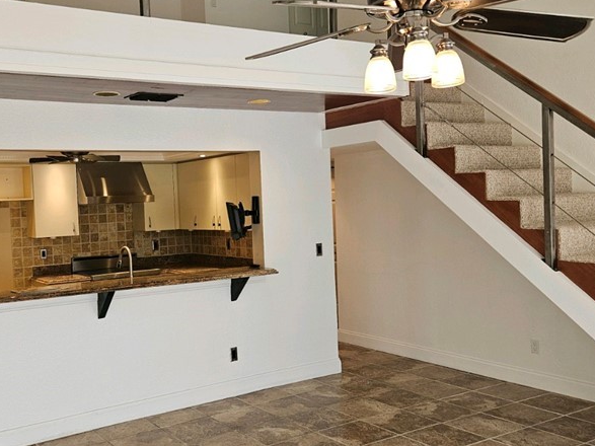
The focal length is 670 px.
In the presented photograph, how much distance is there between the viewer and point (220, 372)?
557 centimetres

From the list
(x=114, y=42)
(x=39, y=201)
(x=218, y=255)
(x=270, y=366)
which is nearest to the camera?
(x=114, y=42)

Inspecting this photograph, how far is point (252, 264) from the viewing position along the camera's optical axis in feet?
19.8

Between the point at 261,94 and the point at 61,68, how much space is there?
5.37ft

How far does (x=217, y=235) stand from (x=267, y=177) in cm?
260

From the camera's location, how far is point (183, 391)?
5347 millimetres

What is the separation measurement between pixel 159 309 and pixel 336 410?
61.7 inches

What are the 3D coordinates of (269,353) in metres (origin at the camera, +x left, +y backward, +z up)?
(0.25, -5.87, -1.14)

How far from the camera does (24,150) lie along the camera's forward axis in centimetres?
463

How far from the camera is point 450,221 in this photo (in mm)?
6216

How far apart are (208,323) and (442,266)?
2291mm

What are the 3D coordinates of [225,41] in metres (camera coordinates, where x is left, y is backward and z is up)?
(0.48, -4.39, 1.20)

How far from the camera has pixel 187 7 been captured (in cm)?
720

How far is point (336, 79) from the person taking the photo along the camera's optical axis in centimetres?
501

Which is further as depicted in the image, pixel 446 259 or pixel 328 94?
pixel 446 259

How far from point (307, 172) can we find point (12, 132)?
2631 mm

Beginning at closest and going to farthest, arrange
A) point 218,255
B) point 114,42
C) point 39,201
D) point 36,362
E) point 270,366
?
point 114,42 → point 36,362 → point 270,366 → point 39,201 → point 218,255

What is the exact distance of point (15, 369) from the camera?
456 centimetres

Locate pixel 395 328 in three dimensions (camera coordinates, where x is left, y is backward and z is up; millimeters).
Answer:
(-988, -6963, -1079)

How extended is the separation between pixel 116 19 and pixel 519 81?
253cm

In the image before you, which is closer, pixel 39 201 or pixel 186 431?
pixel 186 431

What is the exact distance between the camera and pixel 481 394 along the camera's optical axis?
5513 millimetres

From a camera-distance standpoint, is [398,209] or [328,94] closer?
[328,94]
